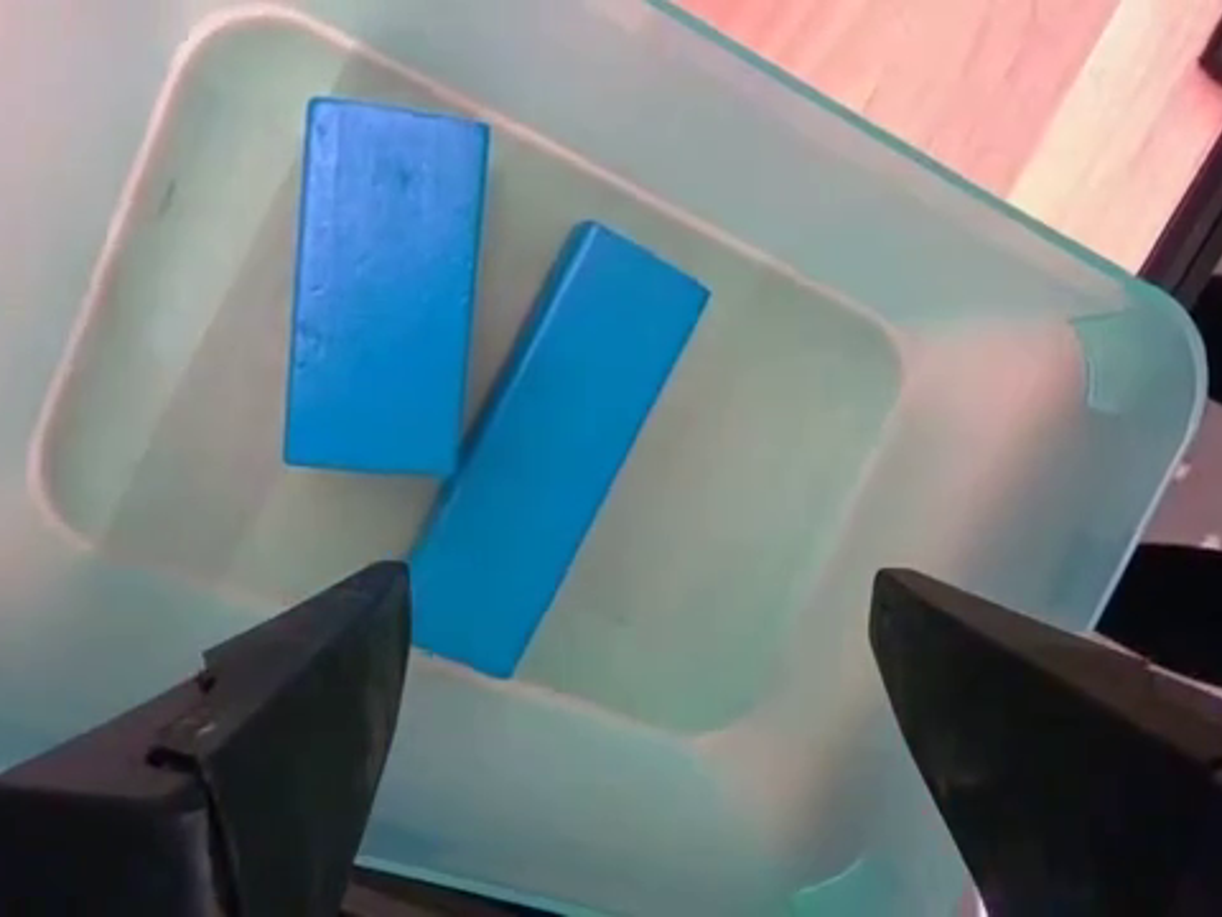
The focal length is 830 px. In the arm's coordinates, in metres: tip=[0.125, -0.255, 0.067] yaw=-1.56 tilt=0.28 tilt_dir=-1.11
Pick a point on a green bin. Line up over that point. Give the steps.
Green bin: at (1167, 357)
Spot straight below the gripper: (538, 494)
Error right in the image ≈ 0.096 m
Error up in the image ≈ 0.030 m
Image right, in the arm's axes = (cos(yaw), sin(yaw)) = (cos(-1.56), sin(-1.56)) = (0.011, -1.000)
Image up, in the arm's axes = (-sin(yaw), cos(yaw)) = (1.000, 0.011)
Move = error right * image right + error up * image up = 0.096 * (0.011, -1.000) + 0.030 * (1.000, 0.011) = (0.031, -0.096) m
Target = tip + move = (0.125, -0.255) + (0.031, -0.096) = (0.156, -0.351) m
Distance to move = sqrt(0.031^2 + (-0.096)^2) = 0.101 m
Lined up before the move (within 0.02 m)? 0.101 >= 0.02, so no
